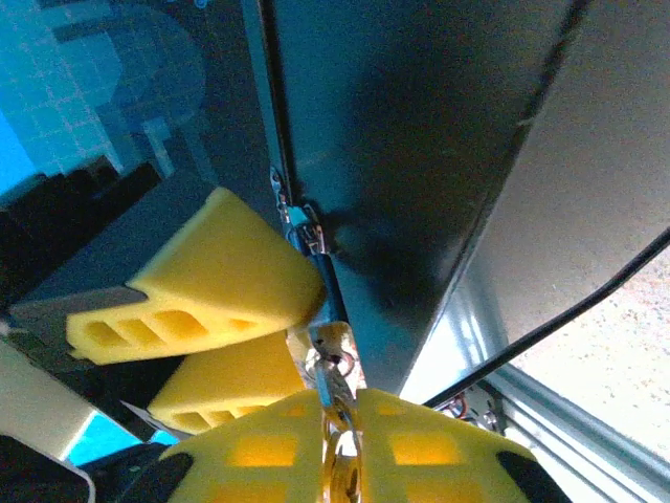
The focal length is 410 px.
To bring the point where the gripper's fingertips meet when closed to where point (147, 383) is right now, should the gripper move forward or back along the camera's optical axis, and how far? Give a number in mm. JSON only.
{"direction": "forward", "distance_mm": 43}

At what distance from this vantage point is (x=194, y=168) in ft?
2.210

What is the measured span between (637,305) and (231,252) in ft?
0.831

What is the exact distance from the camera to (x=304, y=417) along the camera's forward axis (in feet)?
0.249

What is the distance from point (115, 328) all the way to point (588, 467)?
0.405m

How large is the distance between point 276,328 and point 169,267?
0.027 meters

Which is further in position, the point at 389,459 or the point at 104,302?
the point at 104,302

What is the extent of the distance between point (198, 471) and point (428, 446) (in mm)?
39

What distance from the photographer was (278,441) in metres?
0.071

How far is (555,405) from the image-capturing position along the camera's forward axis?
1.181ft

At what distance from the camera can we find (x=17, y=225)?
118 millimetres

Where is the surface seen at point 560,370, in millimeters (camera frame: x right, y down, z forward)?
(183, 94, 332)

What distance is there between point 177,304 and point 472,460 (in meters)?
0.065

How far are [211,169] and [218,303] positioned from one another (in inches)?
25.25

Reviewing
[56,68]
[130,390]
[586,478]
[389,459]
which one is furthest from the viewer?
[56,68]

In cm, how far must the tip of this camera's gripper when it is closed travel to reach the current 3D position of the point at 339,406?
0.7

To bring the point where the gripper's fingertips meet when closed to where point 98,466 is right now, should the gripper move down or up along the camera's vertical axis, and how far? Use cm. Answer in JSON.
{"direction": "down", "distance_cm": 16.4}

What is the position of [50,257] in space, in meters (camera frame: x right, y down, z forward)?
(-0.084, 0.000, 0.119)

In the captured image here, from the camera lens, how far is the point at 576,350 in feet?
1.003

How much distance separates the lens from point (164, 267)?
0.089m

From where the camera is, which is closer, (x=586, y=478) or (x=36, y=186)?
(x=36, y=186)

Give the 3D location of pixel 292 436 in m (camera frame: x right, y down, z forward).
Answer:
(-0.007, 0.031, 0.070)

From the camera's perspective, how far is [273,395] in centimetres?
11.3

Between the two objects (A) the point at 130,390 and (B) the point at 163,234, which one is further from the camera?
(A) the point at 130,390

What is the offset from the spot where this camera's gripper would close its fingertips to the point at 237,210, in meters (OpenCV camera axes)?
(-0.026, -0.046, 0.009)

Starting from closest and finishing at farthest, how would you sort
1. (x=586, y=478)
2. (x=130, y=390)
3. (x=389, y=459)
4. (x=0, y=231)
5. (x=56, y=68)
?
(x=389, y=459), (x=0, y=231), (x=130, y=390), (x=586, y=478), (x=56, y=68)

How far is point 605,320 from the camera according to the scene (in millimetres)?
269
